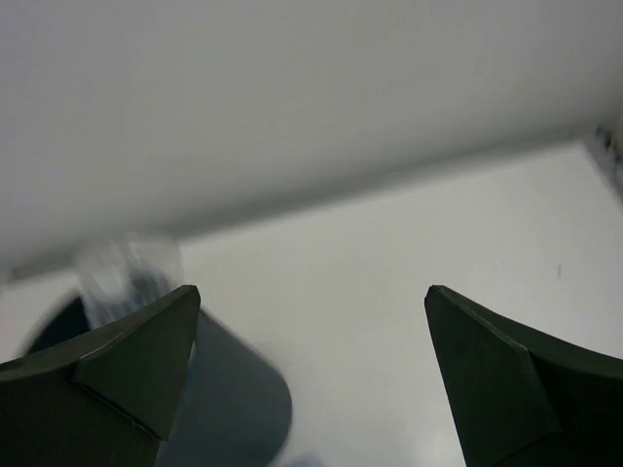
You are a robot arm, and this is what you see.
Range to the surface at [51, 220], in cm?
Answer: 74.4
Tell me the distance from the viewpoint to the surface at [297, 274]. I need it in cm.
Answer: 57.8
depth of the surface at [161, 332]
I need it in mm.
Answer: 112
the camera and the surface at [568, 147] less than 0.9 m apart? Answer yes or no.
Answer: yes
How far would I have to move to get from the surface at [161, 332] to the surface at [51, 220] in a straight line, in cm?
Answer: 79.5
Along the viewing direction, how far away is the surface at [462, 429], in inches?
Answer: 4.5
